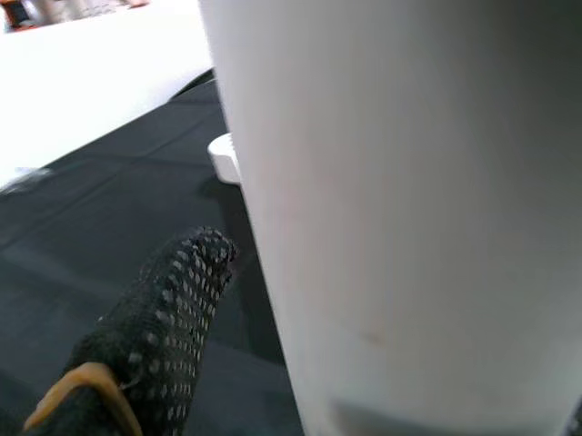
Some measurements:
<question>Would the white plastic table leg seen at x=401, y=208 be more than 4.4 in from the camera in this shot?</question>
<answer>no</answer>
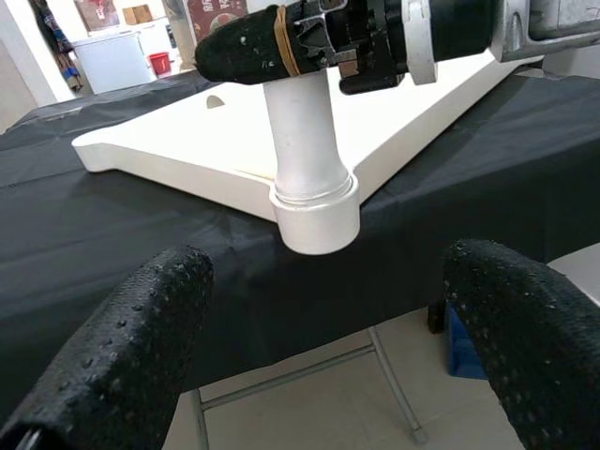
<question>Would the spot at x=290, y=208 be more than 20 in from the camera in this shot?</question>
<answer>no</answer>
